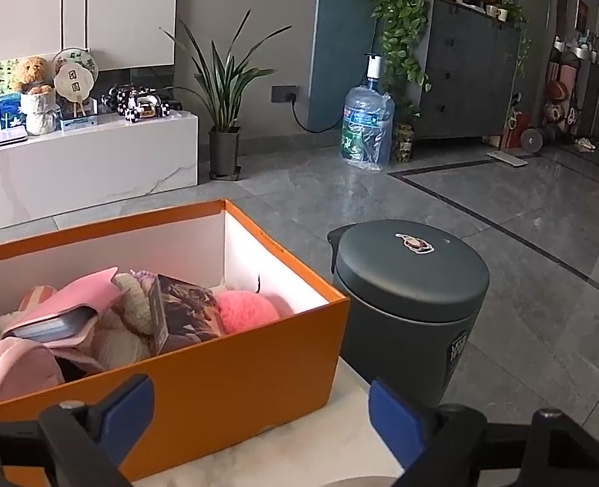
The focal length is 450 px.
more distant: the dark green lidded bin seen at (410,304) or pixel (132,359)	the dark green lidded bin seen at (410,304)
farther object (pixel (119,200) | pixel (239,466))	pixel (119,200)
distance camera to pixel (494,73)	2.74 m
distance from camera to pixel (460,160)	2.68 m
